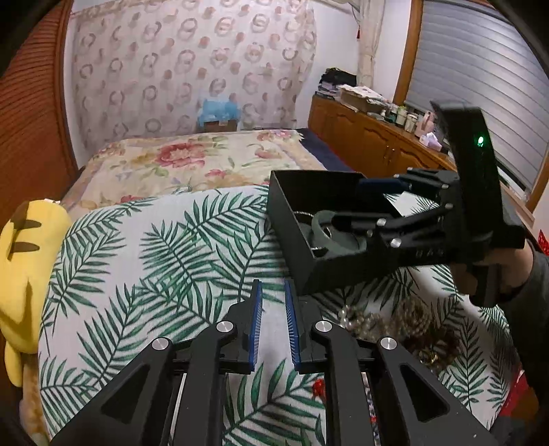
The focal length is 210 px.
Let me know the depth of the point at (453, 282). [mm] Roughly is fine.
approx. 215 millimeters
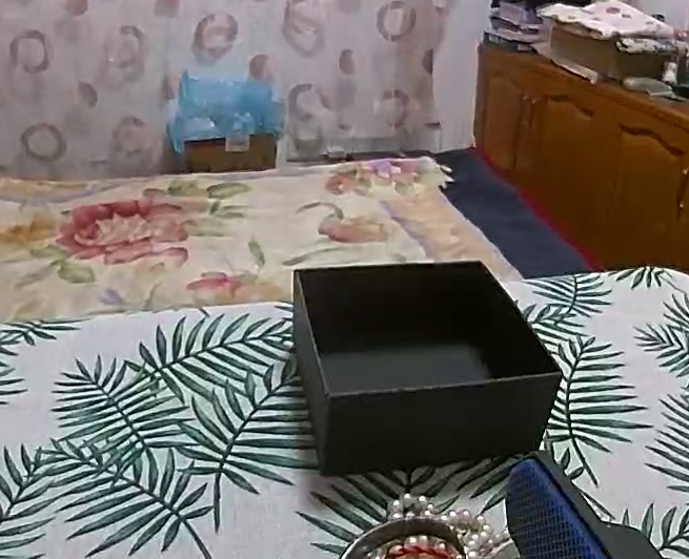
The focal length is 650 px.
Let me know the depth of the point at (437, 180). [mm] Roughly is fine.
approx. 1571 millimeters
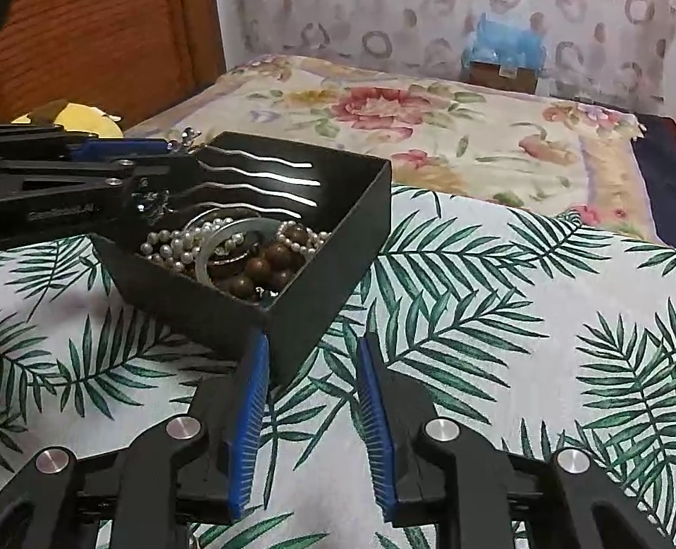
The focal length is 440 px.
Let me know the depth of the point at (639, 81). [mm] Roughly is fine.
approx. 1482 millimeters
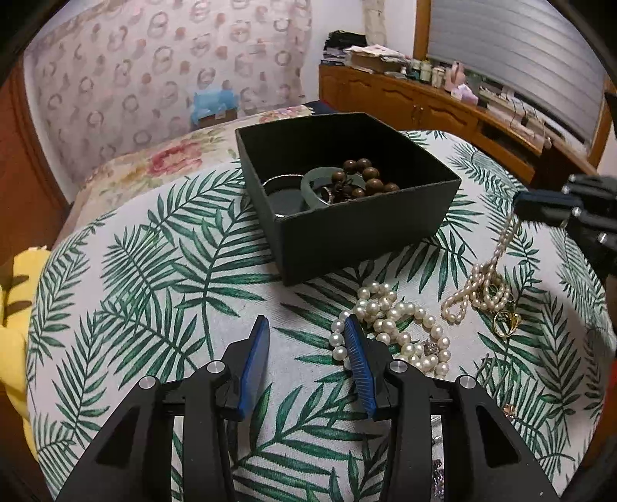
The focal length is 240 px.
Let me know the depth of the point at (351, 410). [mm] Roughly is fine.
approx. 101 millimeters
